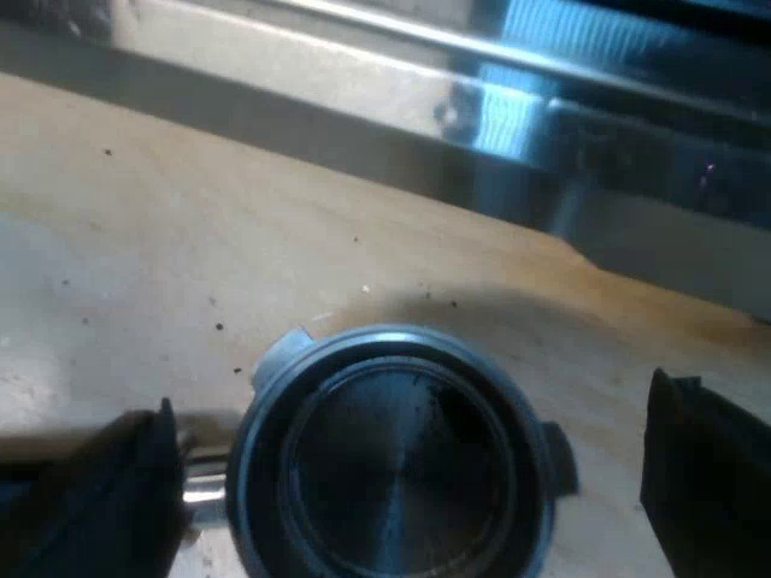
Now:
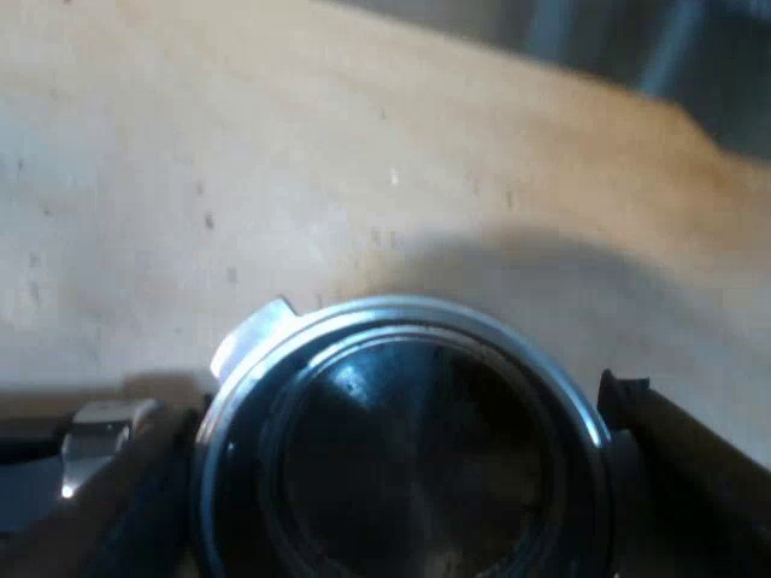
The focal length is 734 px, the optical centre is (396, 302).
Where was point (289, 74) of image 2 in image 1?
[285, 212]
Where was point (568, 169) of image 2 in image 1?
[495, 283]
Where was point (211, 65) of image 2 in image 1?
[224, 205]
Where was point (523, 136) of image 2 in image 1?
[462, 259]
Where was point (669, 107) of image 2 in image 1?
[566, 239]
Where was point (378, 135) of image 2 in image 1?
[354, 257]
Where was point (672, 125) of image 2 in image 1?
[569, 252]
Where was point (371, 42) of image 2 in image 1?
[348, 190]
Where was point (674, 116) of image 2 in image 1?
[570, 245]
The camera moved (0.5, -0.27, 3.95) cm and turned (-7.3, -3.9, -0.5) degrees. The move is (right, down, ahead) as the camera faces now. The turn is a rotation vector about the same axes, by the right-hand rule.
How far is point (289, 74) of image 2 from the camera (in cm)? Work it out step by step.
Match in image 1: (285, 212)
Lens distortion: small
Without the rotation = (285, 212) rotated by (7.3, 3.9, 0.5) degrees = (335, 115)
Disparity in x = 335 − 289 = 46 px
Pixels from centre = 335 − 396 = -61 px
Depth = (focal length × move right − pixels from centre × move ahead) / disparity = (734 × 0.5 − (-61) × 3.95) / 46 = (367 − (-240.95)) / 46 = 607.95 / 46 = 13.2 cm
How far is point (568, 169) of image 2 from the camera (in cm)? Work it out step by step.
Match in image 1: (495, 283)
Lens distortion: small
Without the rotation = (495, 283) rotated by (7.3, 3.9, 0.5) degrees = (549, 189)
Disparity in y = 189 − 169 = 20 px
Pixels from centre = 189 − 302 = -113 px
Depth = (focal length × move down − pixels from centre × move ahead) / disparity = (734 × (-0.27) − (-113) × 3.95) / 20 = (-198.18 − (-446.35)) / 20 = 248.17 / 20 = 12.4 cm
